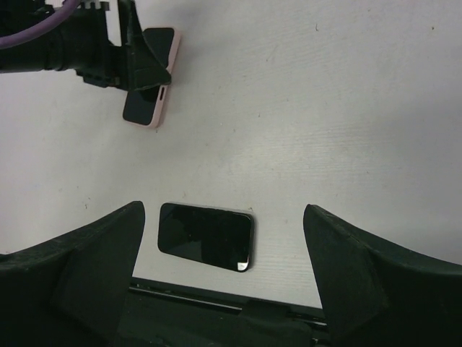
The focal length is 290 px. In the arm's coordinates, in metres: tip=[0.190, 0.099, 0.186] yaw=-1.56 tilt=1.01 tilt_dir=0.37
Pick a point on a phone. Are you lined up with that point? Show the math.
Phone: pixel (211, 236)
Going straight down, the gripper lands at: (308, 197)
Gap right in the image ≈ -0.123 m
Gap up in the image ≈ -0.052 m
Image right, in the arm's axes = (cos(yaw), sin(yaw)) = (cos(-1.56), sin(-1.56)) = (0.011, -1.000)
Image up, in the arm's axes = (-sin(yaw), cos(yaw)) = (1.000, 0.011)
Move = gap right * image right + gap up * image up = -0.123 * (0.011, -1.000) + (-0.052) * (1.000, 0.011) = (-0.053, 0.122) m
New position = tip + move = (0.190, 0.099) + (-0.053, 0.122) = (0.137, 0.221) m
Distance to move = sqrt((-0.053)^2 + 0.122^2) = 0.133 m
Lined up (within 0.02 m)? 0.133 >= 0.02, so no
